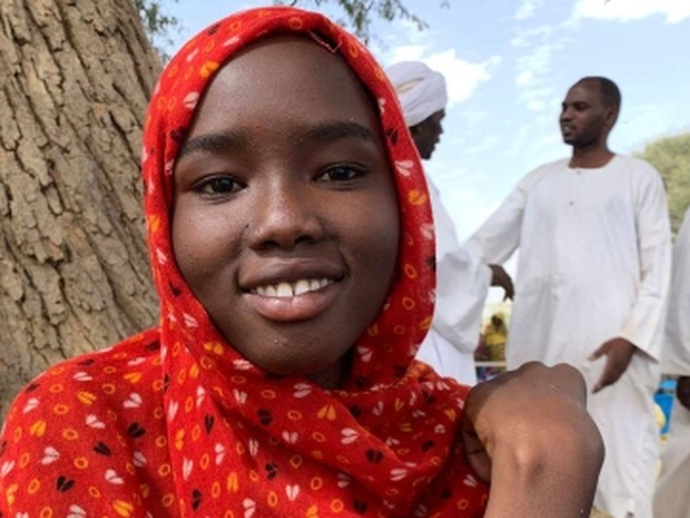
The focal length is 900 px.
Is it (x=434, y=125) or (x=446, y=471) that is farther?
(x=434, y=125)

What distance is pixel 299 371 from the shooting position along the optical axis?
1.06 m

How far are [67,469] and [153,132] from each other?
42 cm

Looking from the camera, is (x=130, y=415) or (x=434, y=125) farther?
(x=434, y=125)

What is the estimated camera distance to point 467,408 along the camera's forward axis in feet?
3.87

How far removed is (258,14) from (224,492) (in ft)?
1.88

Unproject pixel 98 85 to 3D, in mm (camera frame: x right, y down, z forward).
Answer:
(-553, -390, 2002)

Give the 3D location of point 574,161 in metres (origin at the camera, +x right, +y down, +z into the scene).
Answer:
(1.20, -0.51, 4.73)

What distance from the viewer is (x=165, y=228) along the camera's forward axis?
43.2 inches

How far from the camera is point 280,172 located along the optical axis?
1027 millimetres

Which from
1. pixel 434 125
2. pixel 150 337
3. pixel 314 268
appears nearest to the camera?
pixel 314 268

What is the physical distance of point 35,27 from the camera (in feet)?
6.54

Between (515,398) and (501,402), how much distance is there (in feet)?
0.06

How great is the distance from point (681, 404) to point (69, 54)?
421 centimetres

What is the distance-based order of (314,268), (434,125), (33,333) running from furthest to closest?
(434,125) → (33,333) → (314,268)

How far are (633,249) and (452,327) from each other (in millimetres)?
1426

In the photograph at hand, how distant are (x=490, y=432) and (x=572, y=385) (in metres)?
0.18

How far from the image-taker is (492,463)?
3.62 feet

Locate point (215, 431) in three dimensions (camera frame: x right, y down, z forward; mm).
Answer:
(-157, 208, 1083)

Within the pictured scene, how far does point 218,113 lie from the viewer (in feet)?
3.47

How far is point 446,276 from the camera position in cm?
352

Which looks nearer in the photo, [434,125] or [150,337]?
[150,337]

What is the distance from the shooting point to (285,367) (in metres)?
1.05
